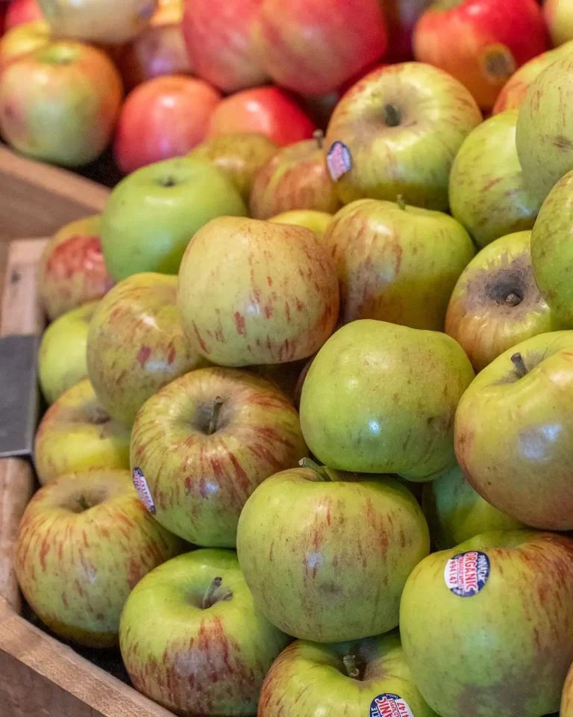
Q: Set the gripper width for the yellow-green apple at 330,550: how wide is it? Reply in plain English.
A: The physical width of the yellow-green apple at 330,550 comes out to 7.5 centimeters.
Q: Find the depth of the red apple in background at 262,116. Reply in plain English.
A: The distance from the camera to the red apple in background at 262,116 is 84.2 centimeters.
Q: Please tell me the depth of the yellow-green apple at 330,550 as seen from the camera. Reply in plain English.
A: Judging by eye, the yellow-green apple at 330,550 is 48.7 centimeters from the camera.
